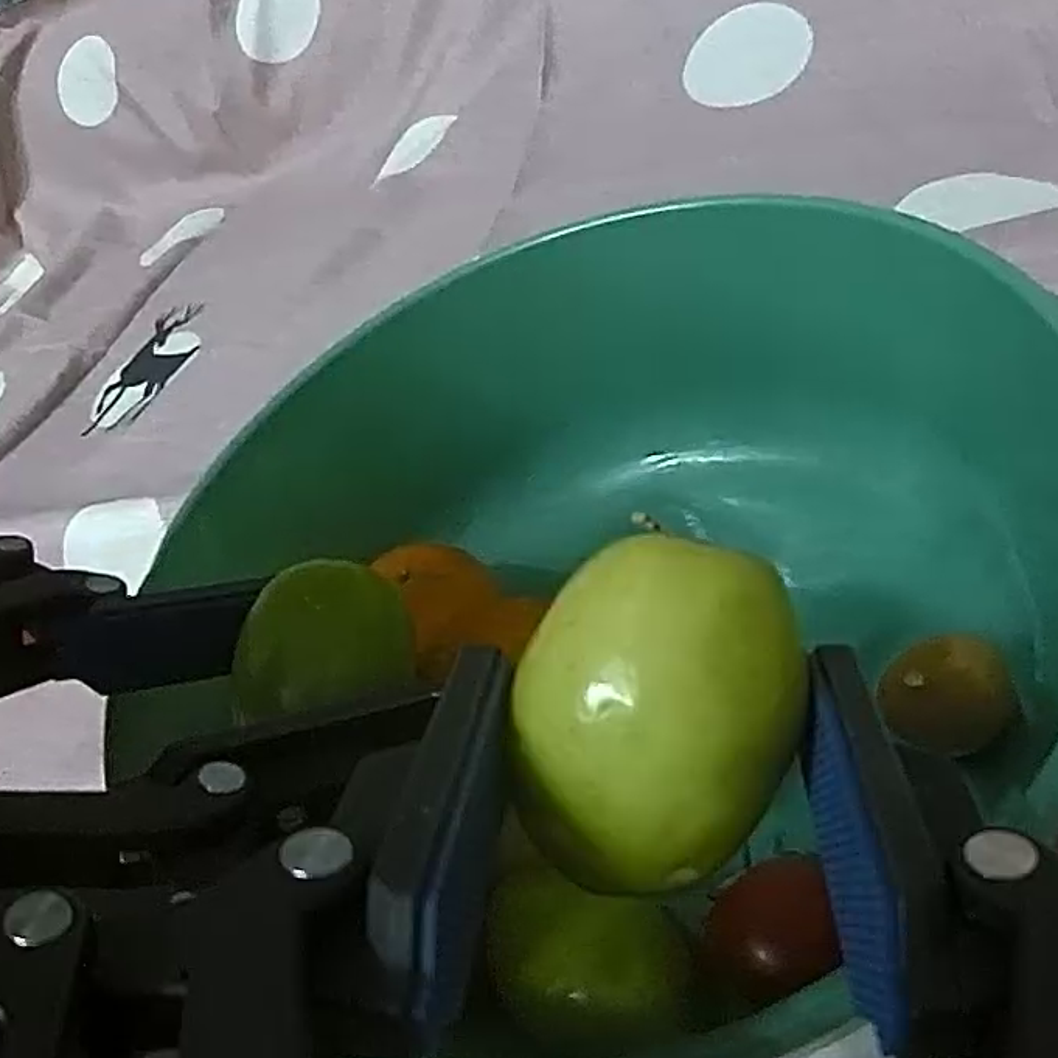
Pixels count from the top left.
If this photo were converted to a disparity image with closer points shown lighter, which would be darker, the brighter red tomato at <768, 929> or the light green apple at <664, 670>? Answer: The brighter red tomato.
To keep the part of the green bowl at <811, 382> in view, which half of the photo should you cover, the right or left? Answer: Left.
